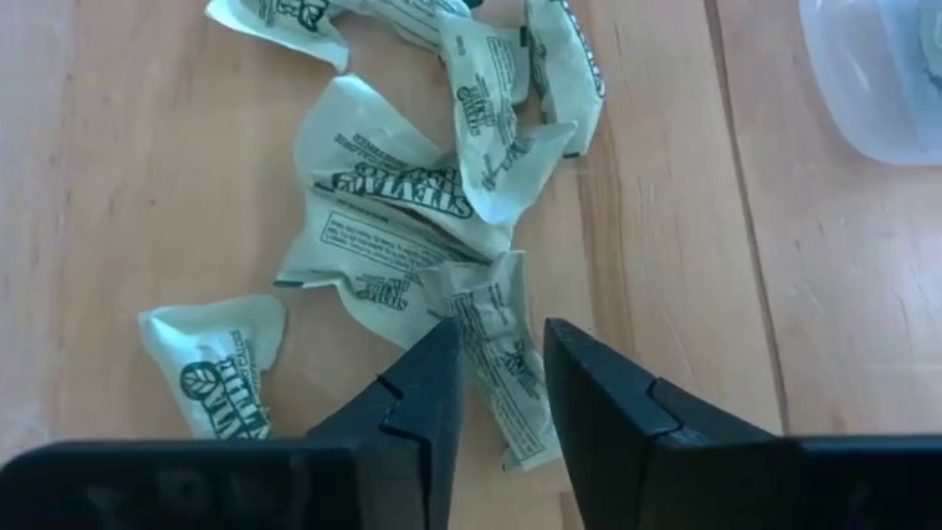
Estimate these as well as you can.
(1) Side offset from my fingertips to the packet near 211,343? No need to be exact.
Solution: 0.07 meters to the left, more or less.
